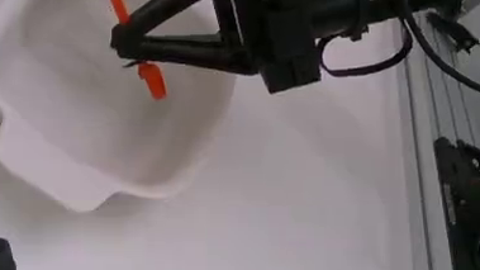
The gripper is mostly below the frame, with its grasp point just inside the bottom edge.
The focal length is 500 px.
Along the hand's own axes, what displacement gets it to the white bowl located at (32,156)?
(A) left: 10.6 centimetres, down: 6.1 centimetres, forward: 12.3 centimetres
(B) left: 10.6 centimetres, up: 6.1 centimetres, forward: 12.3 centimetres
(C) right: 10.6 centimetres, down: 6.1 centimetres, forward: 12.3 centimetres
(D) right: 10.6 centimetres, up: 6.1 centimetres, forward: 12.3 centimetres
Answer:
(A)
